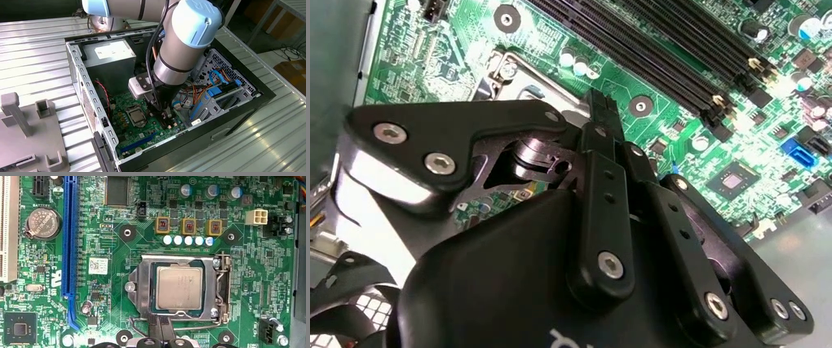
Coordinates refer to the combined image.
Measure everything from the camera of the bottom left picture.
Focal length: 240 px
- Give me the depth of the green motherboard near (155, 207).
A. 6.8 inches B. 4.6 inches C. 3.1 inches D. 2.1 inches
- A
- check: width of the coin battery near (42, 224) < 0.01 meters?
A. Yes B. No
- B
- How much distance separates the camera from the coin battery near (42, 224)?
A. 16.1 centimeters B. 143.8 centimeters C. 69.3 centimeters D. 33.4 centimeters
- A
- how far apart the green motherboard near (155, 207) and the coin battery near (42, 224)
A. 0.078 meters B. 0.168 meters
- A
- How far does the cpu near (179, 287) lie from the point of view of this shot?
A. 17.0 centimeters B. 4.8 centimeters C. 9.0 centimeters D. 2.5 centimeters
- A
